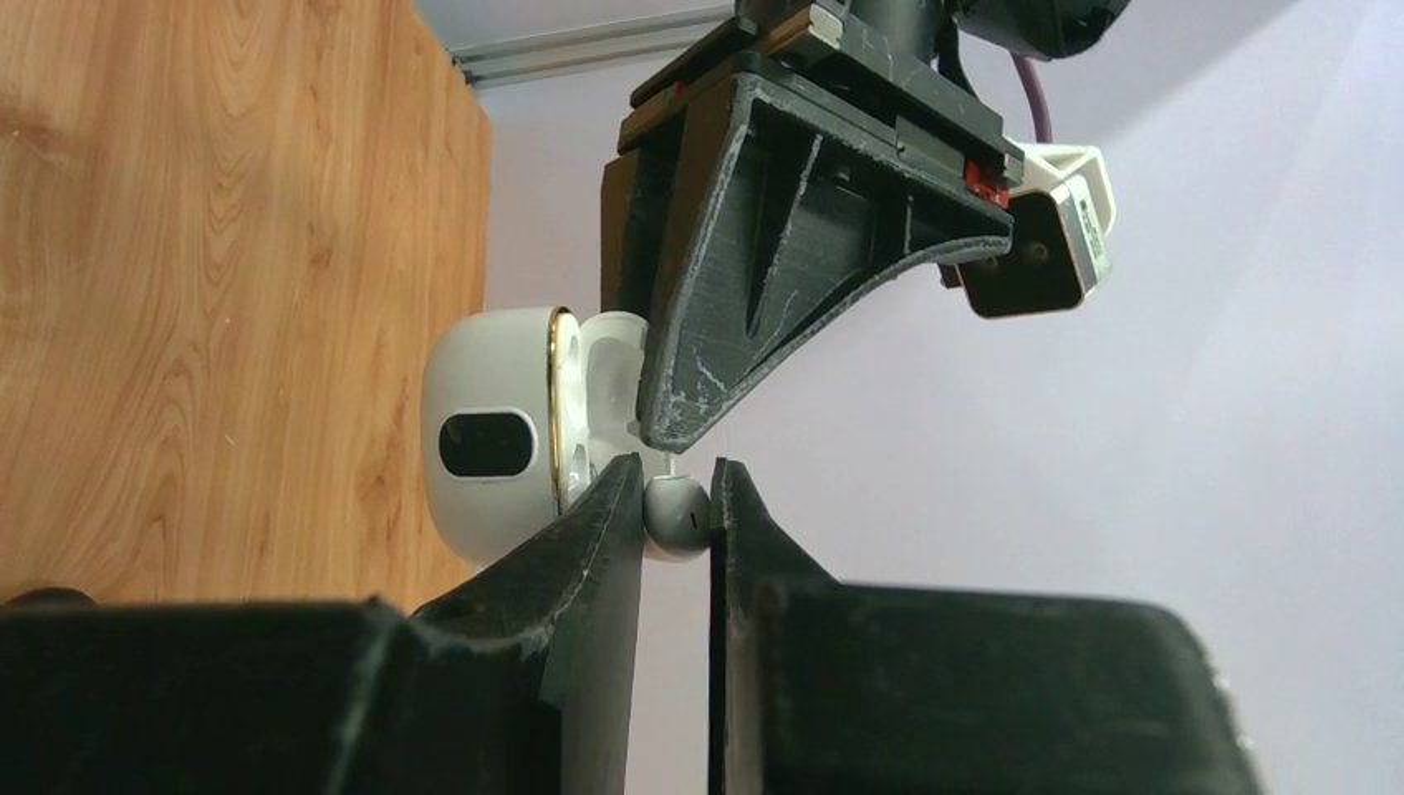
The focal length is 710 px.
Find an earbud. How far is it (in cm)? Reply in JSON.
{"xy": [674, 496], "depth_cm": 13.3}
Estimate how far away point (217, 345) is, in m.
0.374
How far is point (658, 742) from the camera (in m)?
0.579
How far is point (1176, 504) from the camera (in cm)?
57.4
